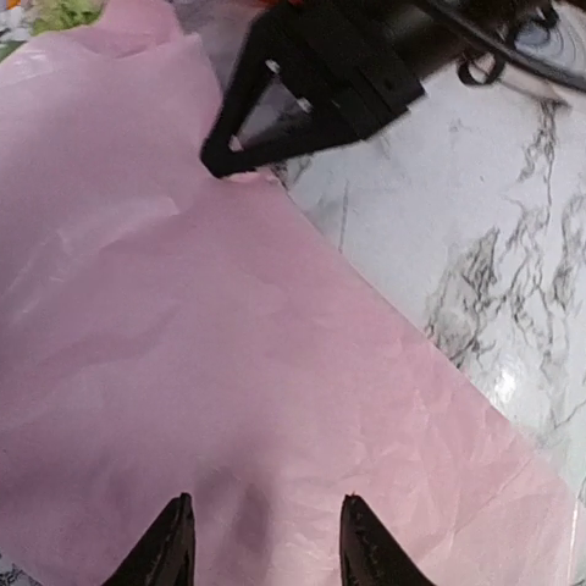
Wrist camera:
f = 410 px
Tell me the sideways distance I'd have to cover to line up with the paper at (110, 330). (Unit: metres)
From here, 0.070 metres to the left.

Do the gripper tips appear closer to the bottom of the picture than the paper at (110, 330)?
Yes.

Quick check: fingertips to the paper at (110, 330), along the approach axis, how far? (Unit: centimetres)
Roughly 9.3 centimetres ahead of the tips.

